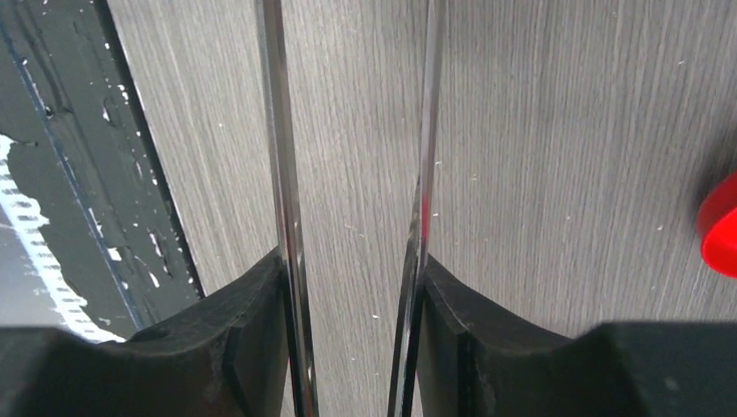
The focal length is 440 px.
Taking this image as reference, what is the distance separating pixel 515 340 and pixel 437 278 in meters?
0.041

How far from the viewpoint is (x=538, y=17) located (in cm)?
21.0

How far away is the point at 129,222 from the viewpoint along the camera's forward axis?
29.8cm

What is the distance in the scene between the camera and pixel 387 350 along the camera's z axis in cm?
33.3

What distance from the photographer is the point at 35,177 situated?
285 millimetres

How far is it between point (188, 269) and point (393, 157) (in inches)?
6.90

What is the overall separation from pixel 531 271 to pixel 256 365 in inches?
9.19

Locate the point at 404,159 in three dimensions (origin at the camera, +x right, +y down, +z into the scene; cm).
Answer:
(2.1, -2.8, 25.4)

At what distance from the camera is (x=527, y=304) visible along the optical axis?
0.969 feet

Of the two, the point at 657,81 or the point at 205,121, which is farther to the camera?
the point at 205,121

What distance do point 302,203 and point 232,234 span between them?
5.8 centimetres

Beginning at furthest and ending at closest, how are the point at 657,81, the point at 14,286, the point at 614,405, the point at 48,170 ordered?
1. the point at 14,286
2. the point at 48,170
3. the point at 657,81
4. the point at 614,405

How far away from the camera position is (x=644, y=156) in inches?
9.35

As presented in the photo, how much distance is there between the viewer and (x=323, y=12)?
219mm

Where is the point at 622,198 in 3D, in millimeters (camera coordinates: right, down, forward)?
(146, -5, 251)

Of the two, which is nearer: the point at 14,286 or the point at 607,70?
the point at 607,70

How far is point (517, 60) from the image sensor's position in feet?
0.724

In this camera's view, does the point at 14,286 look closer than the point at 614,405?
No

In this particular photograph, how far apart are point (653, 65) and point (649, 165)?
55mm

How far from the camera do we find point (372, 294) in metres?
0.307

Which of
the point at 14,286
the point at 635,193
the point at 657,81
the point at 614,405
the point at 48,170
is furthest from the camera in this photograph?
the point at 14,286

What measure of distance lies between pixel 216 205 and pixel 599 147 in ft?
0.767

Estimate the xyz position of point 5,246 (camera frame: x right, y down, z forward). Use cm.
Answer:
(-27.4, 2.9, 31.9)
